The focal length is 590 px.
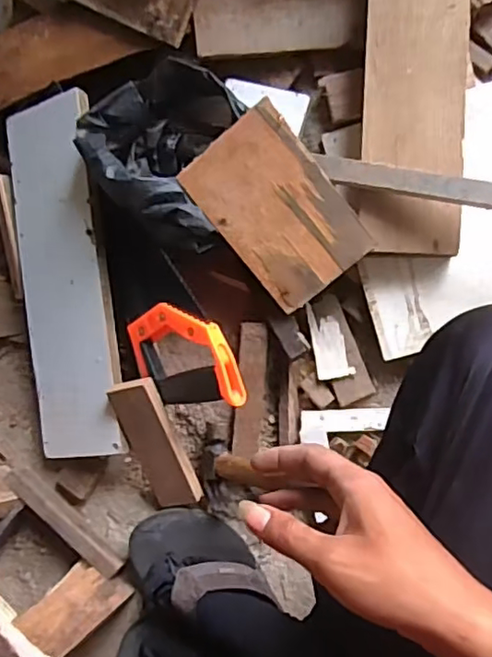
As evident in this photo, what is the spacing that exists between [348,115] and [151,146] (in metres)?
0.226

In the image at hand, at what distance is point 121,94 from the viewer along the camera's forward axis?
0.646 meters

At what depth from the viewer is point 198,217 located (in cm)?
61.2

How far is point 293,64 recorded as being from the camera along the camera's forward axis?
0.706m

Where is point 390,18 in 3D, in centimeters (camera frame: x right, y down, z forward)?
(15.3, -32.3, 64.0)

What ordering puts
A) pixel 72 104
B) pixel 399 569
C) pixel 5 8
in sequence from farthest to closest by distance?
pixel 5 8, pixel 72 104, pixel 399 569

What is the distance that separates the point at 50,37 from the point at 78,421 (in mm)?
463

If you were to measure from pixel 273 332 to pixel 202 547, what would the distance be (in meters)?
0.254

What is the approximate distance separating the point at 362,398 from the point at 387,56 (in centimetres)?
36.9

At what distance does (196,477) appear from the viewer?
25.88 inches

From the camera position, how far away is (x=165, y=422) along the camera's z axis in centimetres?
63.2

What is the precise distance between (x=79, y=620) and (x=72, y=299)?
13.33 inches

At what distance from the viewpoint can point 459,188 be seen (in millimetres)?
585

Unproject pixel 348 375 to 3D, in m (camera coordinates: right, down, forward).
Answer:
(0.120, 0.056, 0.674)

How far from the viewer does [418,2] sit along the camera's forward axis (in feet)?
2.088

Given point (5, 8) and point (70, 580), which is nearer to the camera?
point (70, 580)

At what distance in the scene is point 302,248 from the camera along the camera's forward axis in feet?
2.060

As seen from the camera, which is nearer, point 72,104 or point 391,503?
point 391,503

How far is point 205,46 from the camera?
27.43 inches

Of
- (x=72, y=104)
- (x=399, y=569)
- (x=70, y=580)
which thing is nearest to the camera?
(x=399, y=569)

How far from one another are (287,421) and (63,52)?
1.696 ft

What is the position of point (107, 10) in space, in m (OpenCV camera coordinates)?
(-0.157, -0.361, 0.710)
